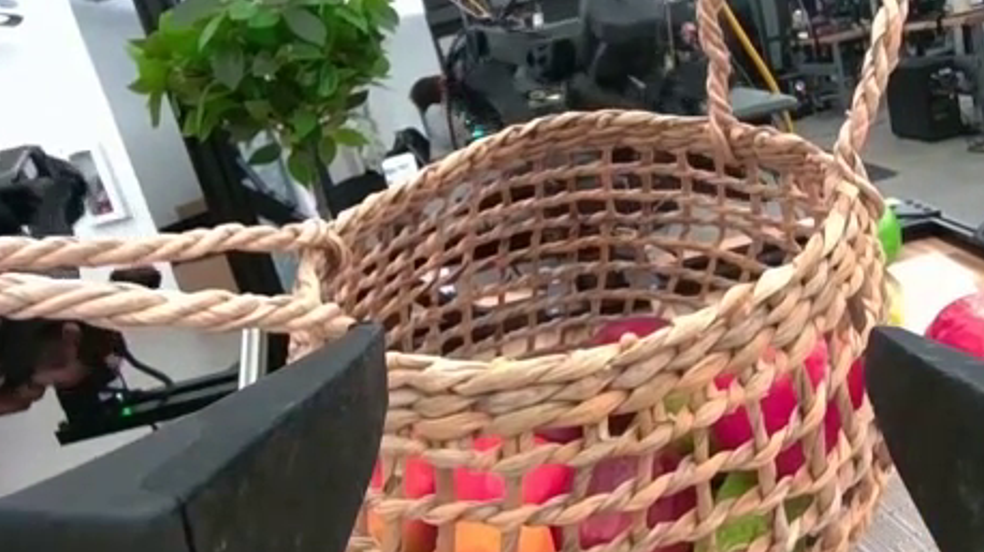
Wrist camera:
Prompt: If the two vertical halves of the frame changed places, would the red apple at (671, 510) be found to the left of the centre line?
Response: Yes

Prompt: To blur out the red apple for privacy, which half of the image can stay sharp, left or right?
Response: Left

